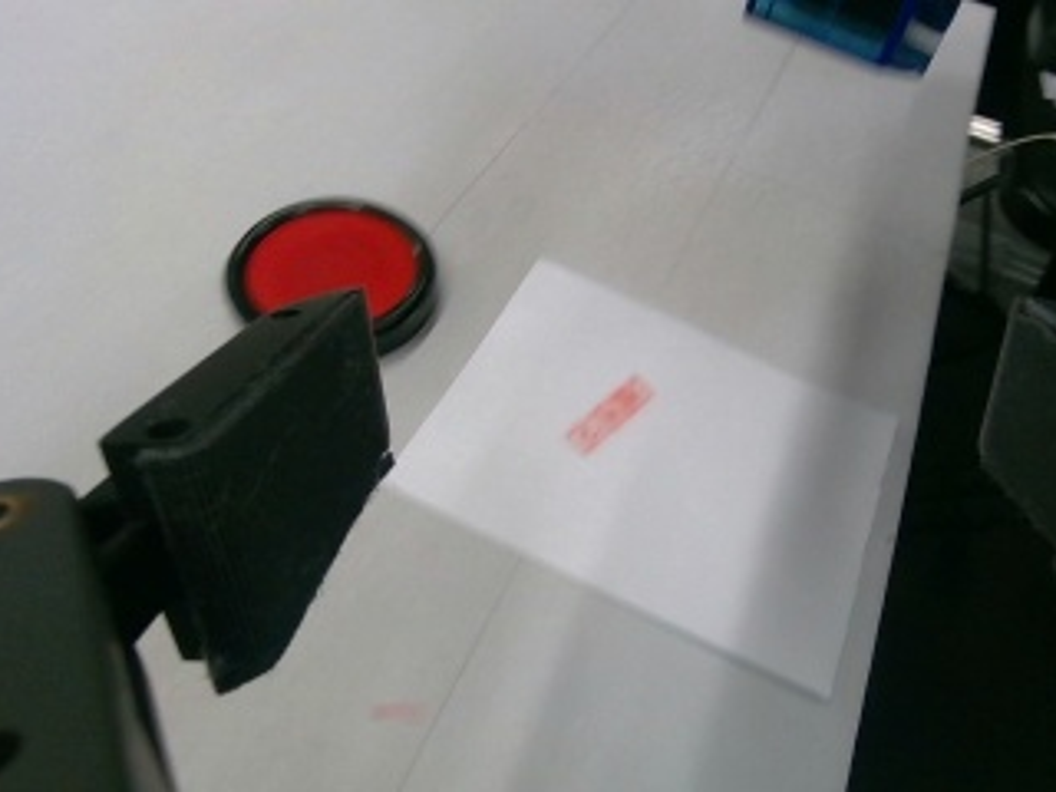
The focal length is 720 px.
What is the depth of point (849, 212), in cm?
32.9
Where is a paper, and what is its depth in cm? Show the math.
Pixel: (625, 450)
Endpoints: (460, 378), (860, 558)
Apparent span = √((860 − 460)² + (558 − 378)²) = 439 px
True span ≈ 14.6 cm
Distance = focal length × true span / apparent span = 720 × 14.6 / 439 = 23.9 cm
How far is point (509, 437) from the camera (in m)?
0.236
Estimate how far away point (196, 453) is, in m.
0.063
